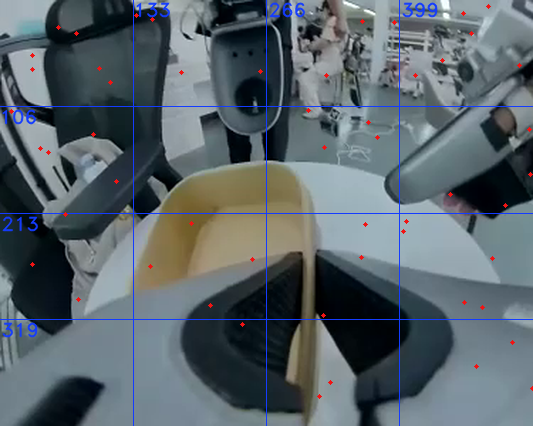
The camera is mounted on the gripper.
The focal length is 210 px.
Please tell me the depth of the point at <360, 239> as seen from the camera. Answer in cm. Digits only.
27.8
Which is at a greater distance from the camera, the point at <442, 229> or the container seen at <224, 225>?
point at <442, 229>
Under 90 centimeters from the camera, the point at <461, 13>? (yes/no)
no
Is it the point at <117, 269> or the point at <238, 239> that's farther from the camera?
point at <117, 269>
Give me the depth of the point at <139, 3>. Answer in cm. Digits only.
113.5
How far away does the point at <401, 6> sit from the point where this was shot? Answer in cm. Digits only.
253.6
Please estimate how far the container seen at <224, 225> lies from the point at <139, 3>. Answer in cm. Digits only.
219.5
